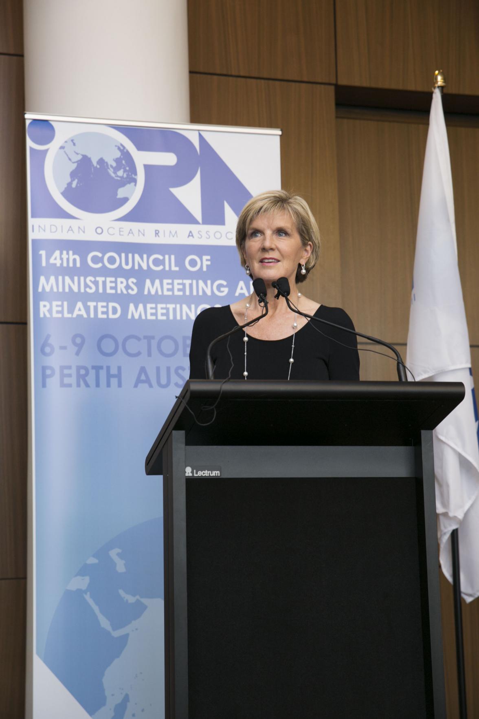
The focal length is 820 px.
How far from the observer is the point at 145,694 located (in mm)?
2848

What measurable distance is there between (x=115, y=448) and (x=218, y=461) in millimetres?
1496

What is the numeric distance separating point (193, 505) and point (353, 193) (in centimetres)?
321

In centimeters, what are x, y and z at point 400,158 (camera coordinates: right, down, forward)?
(90, -112, 457)

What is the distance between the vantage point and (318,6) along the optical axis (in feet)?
14.3

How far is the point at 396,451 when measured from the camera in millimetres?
1664

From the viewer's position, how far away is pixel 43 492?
292 centimetres

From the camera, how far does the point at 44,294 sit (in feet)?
9.93

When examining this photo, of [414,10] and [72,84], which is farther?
[414,10]

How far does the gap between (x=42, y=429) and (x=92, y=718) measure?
1003 millimetres

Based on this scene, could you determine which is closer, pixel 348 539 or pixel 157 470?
pixel 348 539

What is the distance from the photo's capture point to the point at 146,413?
307 cm

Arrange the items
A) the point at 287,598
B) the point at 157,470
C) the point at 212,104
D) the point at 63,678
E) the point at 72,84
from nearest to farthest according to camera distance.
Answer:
the point at 287,598 → the point at 157,470 → the point at 63,678 → the point at 72,84 → the point at 212,104

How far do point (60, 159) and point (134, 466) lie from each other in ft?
3.96

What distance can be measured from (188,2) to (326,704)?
3.64 meters

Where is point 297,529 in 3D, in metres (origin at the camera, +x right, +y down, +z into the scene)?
(0.11, 0.33, 1.59)

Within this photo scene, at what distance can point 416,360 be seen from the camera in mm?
3578

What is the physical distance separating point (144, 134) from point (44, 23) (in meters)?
0.76

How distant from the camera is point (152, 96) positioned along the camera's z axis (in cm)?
350

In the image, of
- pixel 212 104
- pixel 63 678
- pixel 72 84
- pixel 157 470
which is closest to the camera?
pixel 157 470

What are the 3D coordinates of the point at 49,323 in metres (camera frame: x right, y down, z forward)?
(-0.70, -0.13, 3.01)

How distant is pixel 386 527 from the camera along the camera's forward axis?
63.9 inches

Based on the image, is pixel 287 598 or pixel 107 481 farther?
pixel 107 481
